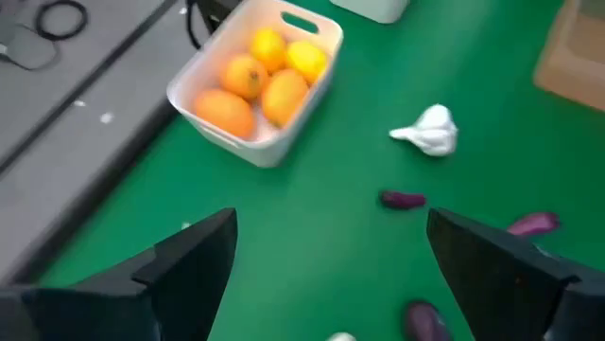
Question: Give me the depth of the point at (405, 270). In mm, please.
Answer: It's about 346 millimeters away.

Question: What's nearer the camera in this picture, the point at (15, 120) or the point at (122, 301)?
Answer: I'd say the point at (122, 301).

Question: What's the distance from my viewpoint to the point at (465, 150)? In mm, please.
Answer: It's about 400 millimeters away.

Question: The point at (366, 55) vs the point at (229, 50), which is nearer the lens?
Answer: The point at (229, 50) is nearer.

Question: depth from camera for the point at (79, 256)
In mm, please.
Answer: Estimated at 360 millimeters.

Question: I'm wondering how far the point at (15, 120) is from the point at (122, 301). In mm, please.
Answer: About 1959 millimeters apart.

Question: Roughly how far is the point at (229, 50) from the point at (465, 150) in the actual scene? In mm, please.
Answer: I'd say 333 millimeters.

